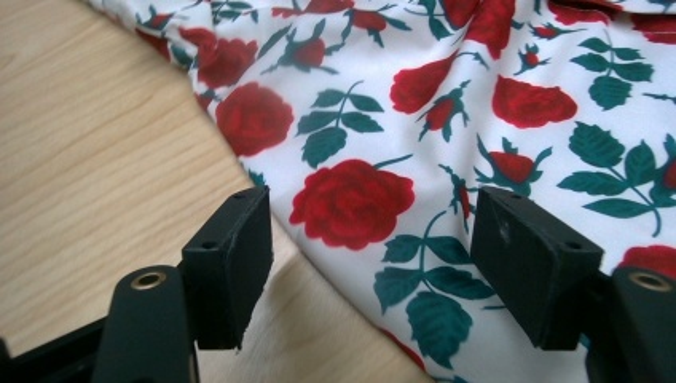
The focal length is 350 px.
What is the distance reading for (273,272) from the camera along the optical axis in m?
0.11

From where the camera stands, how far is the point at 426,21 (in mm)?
158

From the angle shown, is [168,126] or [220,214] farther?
[168,126]

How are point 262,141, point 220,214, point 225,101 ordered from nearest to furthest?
point 220,214 < point 262,141 < point 225,101

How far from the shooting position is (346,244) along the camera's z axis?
0.10 metres

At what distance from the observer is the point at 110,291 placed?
4.44 inches

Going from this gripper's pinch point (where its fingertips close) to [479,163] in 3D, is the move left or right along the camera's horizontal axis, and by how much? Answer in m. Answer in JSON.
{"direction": "right", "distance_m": 0.033}

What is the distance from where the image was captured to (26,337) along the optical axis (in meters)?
0.11

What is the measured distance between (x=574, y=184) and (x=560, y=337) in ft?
0.17

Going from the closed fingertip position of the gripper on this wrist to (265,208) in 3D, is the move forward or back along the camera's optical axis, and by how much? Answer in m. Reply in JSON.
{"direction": "back", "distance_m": 0.020}

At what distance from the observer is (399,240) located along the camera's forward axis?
3.75 inches

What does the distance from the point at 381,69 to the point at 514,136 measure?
0.203 feet

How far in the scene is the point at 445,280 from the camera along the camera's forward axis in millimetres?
89

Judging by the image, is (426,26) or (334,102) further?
(426,26)

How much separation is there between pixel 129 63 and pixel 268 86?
0.09 meters

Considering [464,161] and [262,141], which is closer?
[464,161]

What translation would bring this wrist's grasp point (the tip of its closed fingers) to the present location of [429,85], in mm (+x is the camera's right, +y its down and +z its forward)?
(26, -48, 23)

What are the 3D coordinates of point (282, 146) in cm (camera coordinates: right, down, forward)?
(-1.9, -1.6, 12.4)

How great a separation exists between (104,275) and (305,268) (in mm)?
69

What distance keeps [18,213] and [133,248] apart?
5.6cm

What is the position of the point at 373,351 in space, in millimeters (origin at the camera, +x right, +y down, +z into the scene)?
(10, 44, 95)

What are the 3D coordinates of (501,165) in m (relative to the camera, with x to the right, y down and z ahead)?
(0.050, -0.008, 0.105)

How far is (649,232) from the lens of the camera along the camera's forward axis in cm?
9.0

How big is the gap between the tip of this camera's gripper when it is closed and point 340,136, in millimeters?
29

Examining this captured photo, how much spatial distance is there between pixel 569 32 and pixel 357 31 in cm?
9.2

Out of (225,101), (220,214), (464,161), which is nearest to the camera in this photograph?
(220,214)

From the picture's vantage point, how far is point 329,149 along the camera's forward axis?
117 mm
